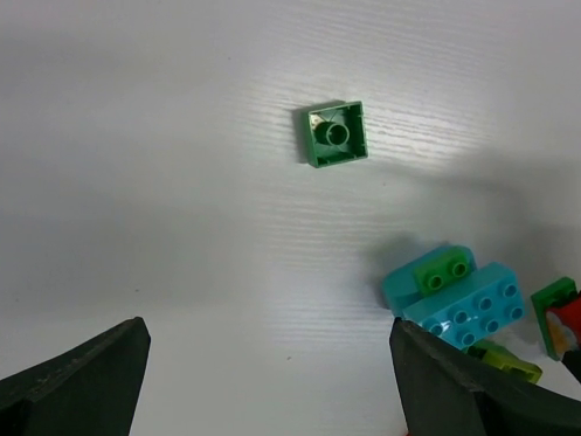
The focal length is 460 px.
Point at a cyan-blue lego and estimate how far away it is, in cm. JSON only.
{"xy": [483, 303], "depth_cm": 25.9}
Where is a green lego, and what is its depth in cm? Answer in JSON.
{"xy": [332, 125], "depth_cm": 25.7}
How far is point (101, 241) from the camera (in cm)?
27.2
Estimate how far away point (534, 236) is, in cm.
32.9
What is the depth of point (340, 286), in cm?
31.2
